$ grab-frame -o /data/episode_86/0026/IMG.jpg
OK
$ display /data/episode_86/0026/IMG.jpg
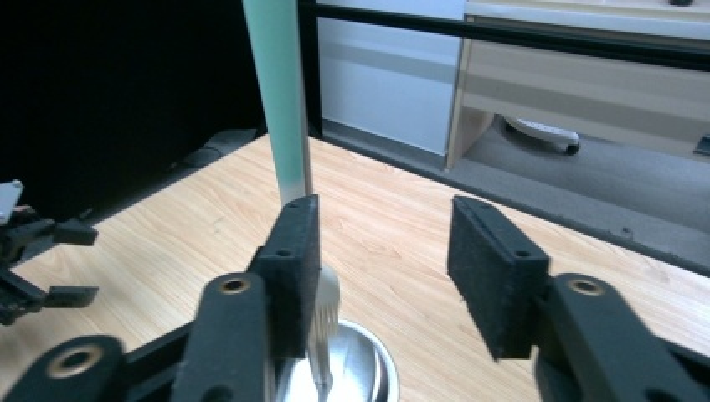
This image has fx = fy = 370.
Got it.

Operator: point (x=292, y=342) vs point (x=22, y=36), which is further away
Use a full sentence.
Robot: For point (x=292, y=342) versus point (x=22, y=36), the deeper object is point (x=22, y=36).
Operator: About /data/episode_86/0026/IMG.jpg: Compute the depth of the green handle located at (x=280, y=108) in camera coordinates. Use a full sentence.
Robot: The camera sees the green handle located at (x=280, y=108) at a depth of 12.6 centimeters.
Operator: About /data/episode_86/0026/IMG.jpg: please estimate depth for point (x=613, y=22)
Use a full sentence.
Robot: The camera sees point (x=613, y=22) at a depth of 108.3 centimeters.
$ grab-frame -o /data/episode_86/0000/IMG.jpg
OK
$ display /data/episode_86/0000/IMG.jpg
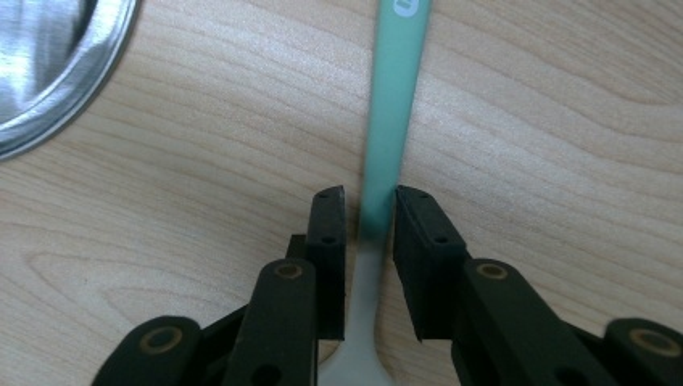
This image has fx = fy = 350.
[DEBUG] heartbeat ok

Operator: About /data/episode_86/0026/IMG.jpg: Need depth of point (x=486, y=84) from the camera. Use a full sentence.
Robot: From where the picture was taken, point (x=486, y=84) is about 147.6 centimeters away.
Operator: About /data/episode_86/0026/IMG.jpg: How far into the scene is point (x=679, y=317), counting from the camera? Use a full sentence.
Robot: The camera sees point (x=679, y=317) at a depth of 40.8 centimeters.
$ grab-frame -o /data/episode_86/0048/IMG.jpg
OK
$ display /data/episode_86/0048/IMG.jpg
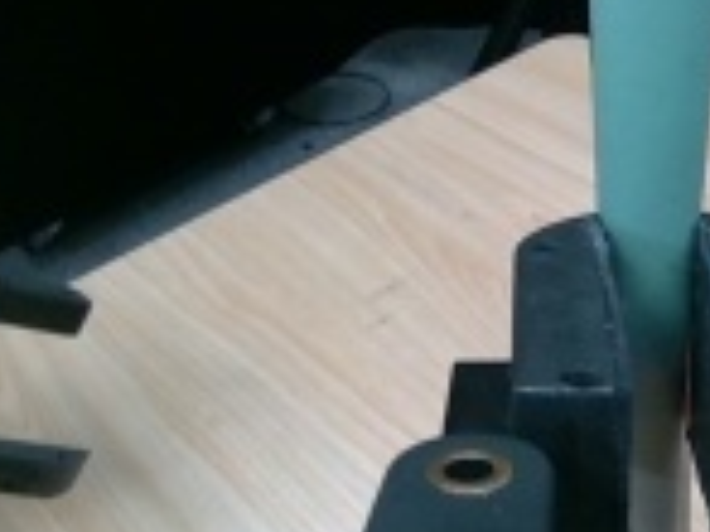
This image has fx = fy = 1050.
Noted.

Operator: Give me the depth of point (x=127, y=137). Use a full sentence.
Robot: The estimated depth of point (x=127, y=137) from the camera is 170.8 centimeters.
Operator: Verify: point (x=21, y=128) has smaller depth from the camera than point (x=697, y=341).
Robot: nope
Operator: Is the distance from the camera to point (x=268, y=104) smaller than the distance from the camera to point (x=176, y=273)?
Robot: nope
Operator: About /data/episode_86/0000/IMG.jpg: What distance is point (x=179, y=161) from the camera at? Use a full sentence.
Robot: The z-distance from the camera to point (x=179, y=161) is 11.1 centimeters.
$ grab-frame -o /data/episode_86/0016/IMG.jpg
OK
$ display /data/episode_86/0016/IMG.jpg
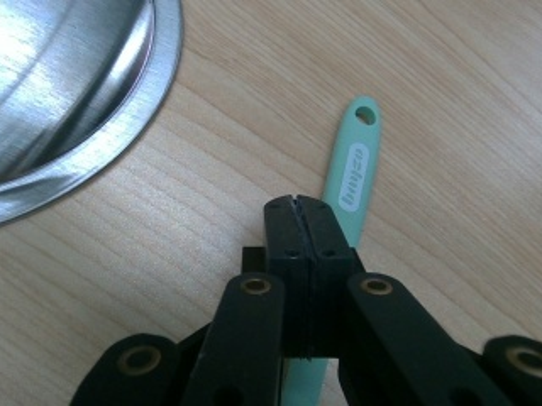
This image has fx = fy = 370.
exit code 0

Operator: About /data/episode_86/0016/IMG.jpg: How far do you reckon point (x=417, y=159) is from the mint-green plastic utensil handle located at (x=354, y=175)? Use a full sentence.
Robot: The distance from point (x=417, y=159) to the mint-green plastic utensil handle located at (x=354, y=175) is 3.2 centimeters.
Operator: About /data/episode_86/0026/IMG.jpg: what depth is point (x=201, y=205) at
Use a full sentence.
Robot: Relative to the camera, point (x=201, y=205) sits at a depth of 59.1 centimeters.
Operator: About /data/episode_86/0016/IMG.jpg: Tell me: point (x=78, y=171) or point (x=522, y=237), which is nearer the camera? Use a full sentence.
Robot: Comparing how far point (x=78, y=171) and point (x=522, y=237) are from the camera, the nearer is point (x=78, y=171).
